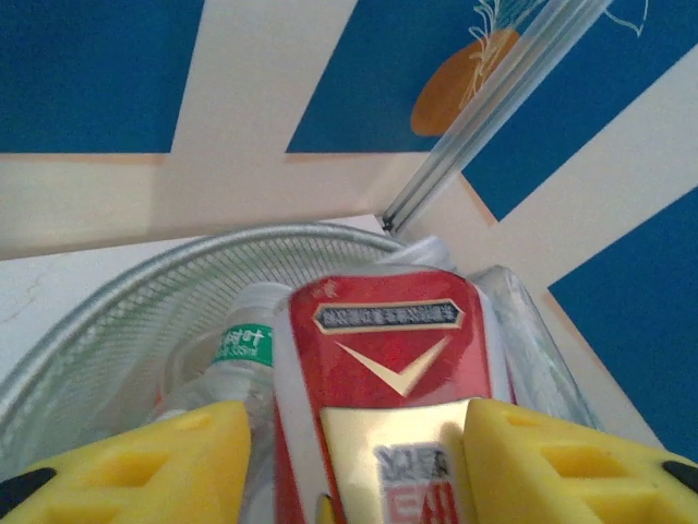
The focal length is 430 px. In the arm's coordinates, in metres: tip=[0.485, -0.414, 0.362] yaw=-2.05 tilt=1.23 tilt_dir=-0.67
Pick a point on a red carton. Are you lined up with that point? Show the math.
Red carton: pixel (382, 338)
Spot straight below the gripper: (354, 422)
Offset right in the picture ~ 0.004 m
Offset up in the picture ~ 0.019 m
Picture right, in the arm's axes = (cos(yaw), sin(yaw)) = (cos(-2.05), sin(-2.05)) = (-0.461, -0.887)
Picture up, in the arm's axes = (-sin(yaw), cos(yaw)) = (0.887, -0.461)
Move = offset right * picture right + offset up * picture up = 0.004 * (-0.461, -0.887) + 0.019 * (0.887, -0.461) = (0.015, -0.012) m
Goal = tip + move = (0.485, -0.414) + (0.015, -0.012) = (0.500, -0.426) m
Length of the move = sqrt(0.015**2 + (-0.012)**2) = 0.019 m
Lined up (within 0.02 m)? 0.019 < 0.02, so yes
